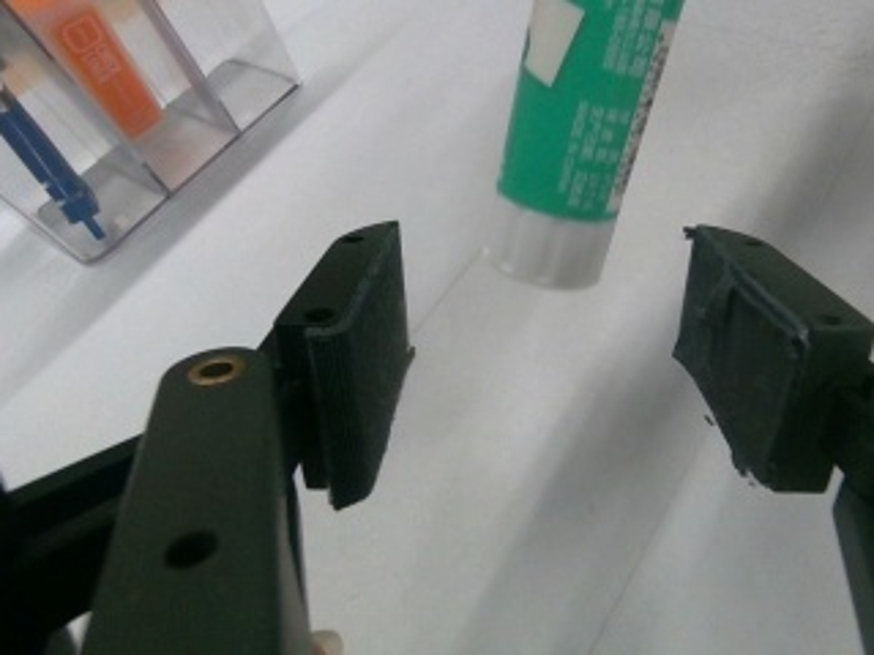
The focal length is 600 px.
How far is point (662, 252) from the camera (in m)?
0.192
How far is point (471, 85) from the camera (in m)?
0.257
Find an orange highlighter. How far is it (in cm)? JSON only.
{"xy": [69, 42], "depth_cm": 19.8}
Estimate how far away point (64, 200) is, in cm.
21.7
